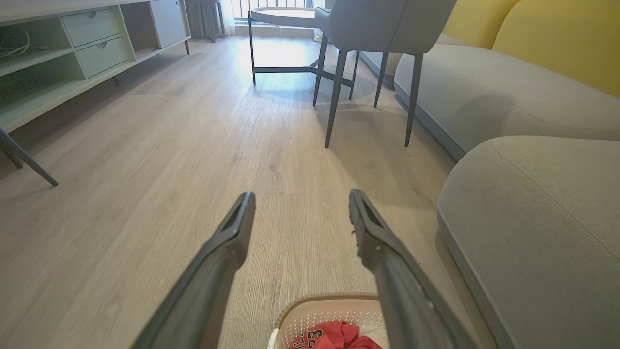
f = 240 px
measured depth of the spot at (211, 99)	1.48 metres
measured depth of the spot at (406, 94)	1.42 metres
measured depth of the spot at (529, 71)	0.97 metres
